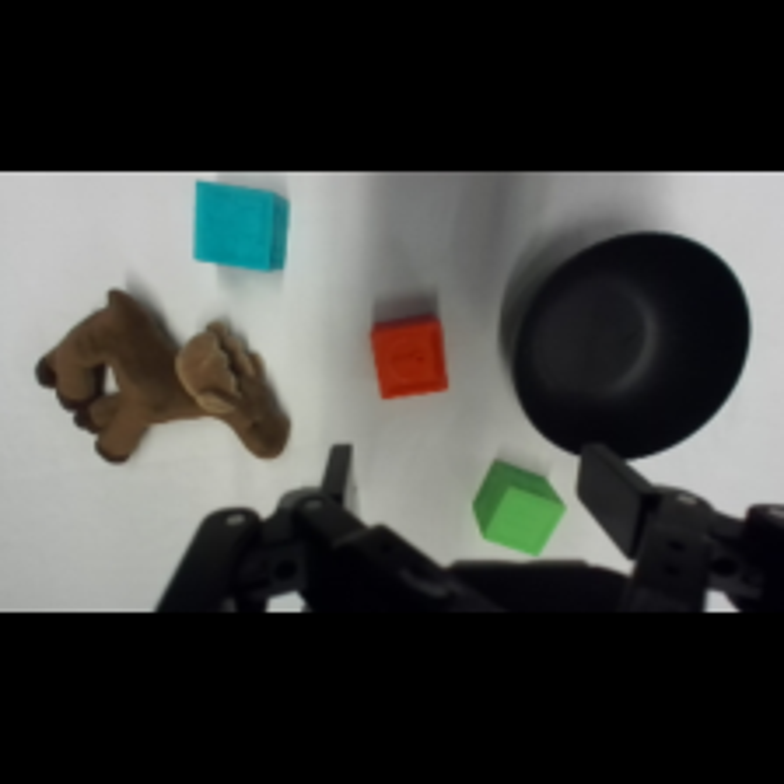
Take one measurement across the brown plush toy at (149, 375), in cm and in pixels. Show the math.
True size ≈ 20.3 cm
Opposite edges: (40, 378), (264, 372)
Size in the image = √((264 − 40)² + (378 − 372)²) = 224 px
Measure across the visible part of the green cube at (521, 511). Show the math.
True size ≈ 7.5 cm
Opposite edges: (478, 490), (553, 527)
Size in the image = √((553 − 478)² + (527 − 490)²) = 84 px
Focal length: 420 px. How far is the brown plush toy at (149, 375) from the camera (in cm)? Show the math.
Depth = focal length × true size / size in the image = 420 × 20.3 / 224 = 38.1 cm
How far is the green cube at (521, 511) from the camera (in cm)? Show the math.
Depth = focal length × true size / size in the image = 420 × 7.5 / 84 = 37.5 cm
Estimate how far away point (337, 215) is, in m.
0.356
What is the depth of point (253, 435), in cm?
36.9
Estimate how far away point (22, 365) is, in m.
0.399
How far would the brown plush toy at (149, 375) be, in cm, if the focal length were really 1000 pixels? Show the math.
Depth = focal length × true size / size in the image = 1000 × 20.3 / 224 = 90.6 cm
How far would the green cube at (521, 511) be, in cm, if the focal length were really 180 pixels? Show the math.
Depth = focal length × true size / size in the image = 180 × 7.5 / 84 = 16.1 cm
